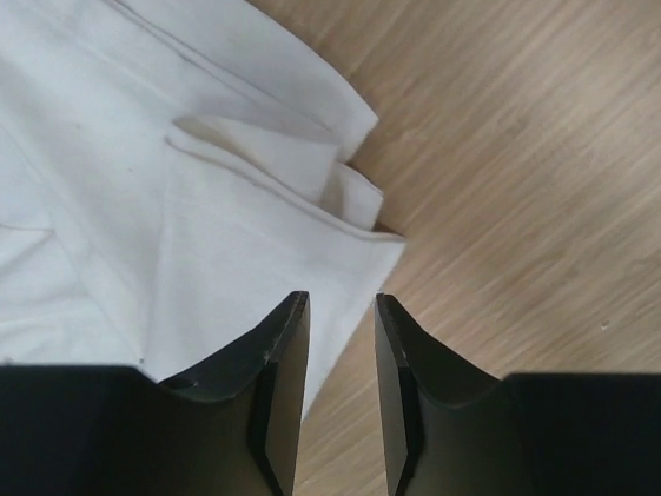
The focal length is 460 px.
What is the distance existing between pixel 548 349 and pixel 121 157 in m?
0.248

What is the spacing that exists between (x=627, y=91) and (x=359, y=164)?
0.119 m

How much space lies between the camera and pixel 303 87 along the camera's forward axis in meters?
0.215

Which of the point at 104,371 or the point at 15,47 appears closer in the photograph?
the point at 104,371

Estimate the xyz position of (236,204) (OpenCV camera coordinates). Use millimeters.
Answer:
(-42, -19, 208)

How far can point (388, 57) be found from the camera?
20.3 cm

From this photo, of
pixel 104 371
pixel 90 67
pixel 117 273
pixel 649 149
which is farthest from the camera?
pixel 117 273

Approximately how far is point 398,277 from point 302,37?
125 millimetres

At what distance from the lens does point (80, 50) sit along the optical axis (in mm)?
229

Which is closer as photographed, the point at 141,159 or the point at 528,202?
the point at 528,202

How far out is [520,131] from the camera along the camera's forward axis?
203 millimetres

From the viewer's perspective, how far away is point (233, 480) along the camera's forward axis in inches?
2.51

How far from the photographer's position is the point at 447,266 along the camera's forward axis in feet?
0.767

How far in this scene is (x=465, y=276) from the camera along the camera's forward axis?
23.4cm

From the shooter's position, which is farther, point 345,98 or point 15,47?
point 15,47

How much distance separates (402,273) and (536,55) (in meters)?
0.118

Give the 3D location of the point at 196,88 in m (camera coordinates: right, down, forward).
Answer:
(-0.065, -0.077, 0.225)

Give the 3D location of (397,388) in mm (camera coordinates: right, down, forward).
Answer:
(12, 25, 82)

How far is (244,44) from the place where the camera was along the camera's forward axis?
21.3 centimetres

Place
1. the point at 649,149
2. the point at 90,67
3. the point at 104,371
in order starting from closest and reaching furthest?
the point at 104,371 < the point at 649,149 < the point at 90,67

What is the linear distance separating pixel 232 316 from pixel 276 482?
14.8cm

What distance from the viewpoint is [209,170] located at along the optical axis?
203 millimetres

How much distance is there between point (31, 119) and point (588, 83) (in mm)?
271
